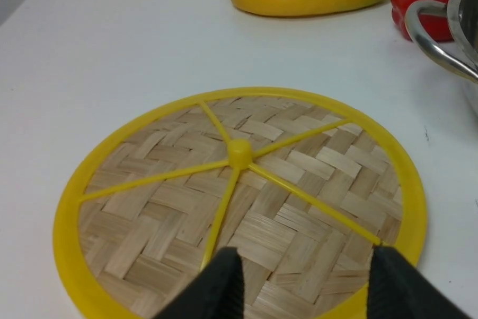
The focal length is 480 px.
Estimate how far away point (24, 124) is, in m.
0.364
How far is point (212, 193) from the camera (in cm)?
27.3
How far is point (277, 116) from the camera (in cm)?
33.2
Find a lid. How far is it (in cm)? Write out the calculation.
Position in the image: (259, 170)
Opposite edges: (56, 216), (425, 216)
Span in the image = 425 − 56 = 369 px
Physical span ≈ 21.3 cm
Distance = focal length × physical span ÷ span in the image = 480 × 21.3 ÷ 369 = 27.7 cm
